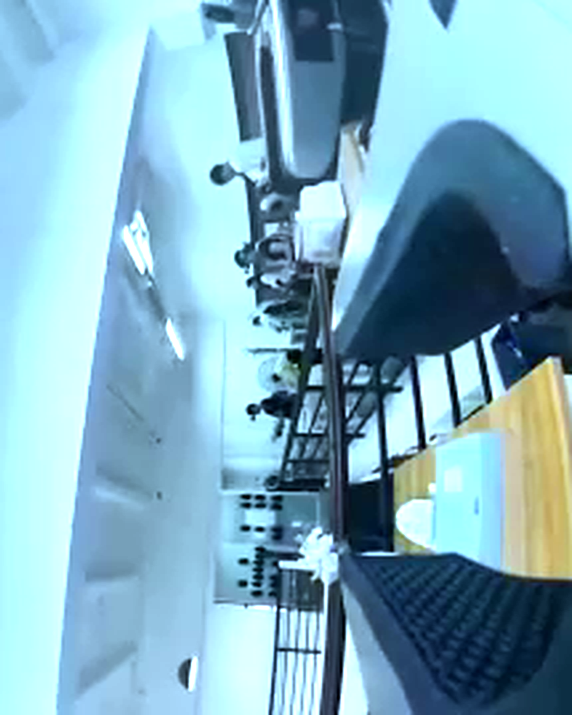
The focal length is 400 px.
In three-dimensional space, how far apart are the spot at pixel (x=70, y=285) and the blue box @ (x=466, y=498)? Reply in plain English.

Roughly 6.9 ft in a straight line.

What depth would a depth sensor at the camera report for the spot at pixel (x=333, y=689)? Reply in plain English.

That's 4.3 ft.

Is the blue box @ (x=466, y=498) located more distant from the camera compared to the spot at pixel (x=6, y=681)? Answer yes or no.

No.

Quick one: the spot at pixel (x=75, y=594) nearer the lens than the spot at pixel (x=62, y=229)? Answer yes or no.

Yes.

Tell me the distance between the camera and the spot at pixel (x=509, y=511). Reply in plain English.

Depth: 2.7 ft.

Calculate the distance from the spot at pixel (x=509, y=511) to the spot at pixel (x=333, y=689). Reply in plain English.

The distance is about 3.7 ft.

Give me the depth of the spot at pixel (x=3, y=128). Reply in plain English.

About 9.4 ft.

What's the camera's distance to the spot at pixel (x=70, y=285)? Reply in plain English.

The depth is 6.8 ft.

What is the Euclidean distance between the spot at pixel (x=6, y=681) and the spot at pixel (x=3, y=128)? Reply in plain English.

It's about 13.7 ft.

